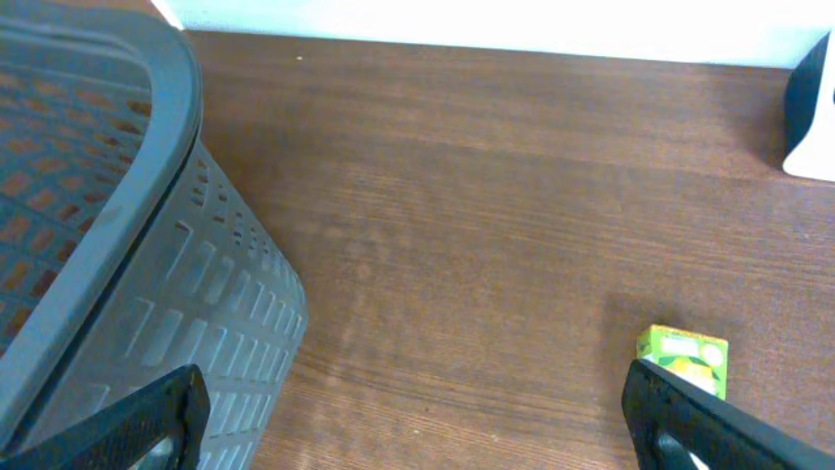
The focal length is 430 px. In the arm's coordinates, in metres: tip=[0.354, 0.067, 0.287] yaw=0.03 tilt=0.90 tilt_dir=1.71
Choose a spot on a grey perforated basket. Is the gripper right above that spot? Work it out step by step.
Grey perforated basket: at (149, 282)
Where the gripper would land: (462, 422)
Error right in the image ~ -0.119 m
Error up in the image ~ 0.045 m
Image right, in the arm's axes = (cos(yaw), sin(yaw)) = (cos(0.03), sin(0.03)) = (1.000, 0.030)
Image up, in the arm's axes = (-sin(yaw), cos(yaw)) = (-0.030, 1.000)
Move = error right * image right + error up * image up = -0.119 * (1.000, 0.030) + 0.045 * (-0.030, 1.000) = (-0.120, 0.041) m
Goal = tip + move = (0.354, 0.067) + (-0.120, 0.041) = (0.234, 0.108) m
Length of the move = sqrt((-0.120)**2 + 0.041**2) = 0.127 m
Lined up (within 0.02 m)? 0.127 >= 0.02, so no
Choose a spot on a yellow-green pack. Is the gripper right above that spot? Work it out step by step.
Yellow-green pack: at (692, 353)
Where the gripper would land: (462, 422)
Error right in the image ~ 0.177 m
Error up in the image ~ 0.048 m
Image right, in the arm's axes = (cos(yaw), sin(yaw)) = (cos(0.03), sin(0.03)) = (1.000, 0.030)
Image up, in the arm's axes = (-sin(yaw), cos(yaw)) = (-0.030, 1.000)
Move = error right * image right + error up * image up = 0.177 * (1.000, 0.030) + 0.048 * (-0.030, 1.000) = (0.176, 0.053) m
Goal = tip + move = (0.354, 0.067) + (0.176, 0.053) = (0.530, 0.120) m
Length of the move = sqrt(0.176**2 + 0.053**2) = 0.184 m
Lined up (within 0.02 m)? 0.184 >= 0.02, so no
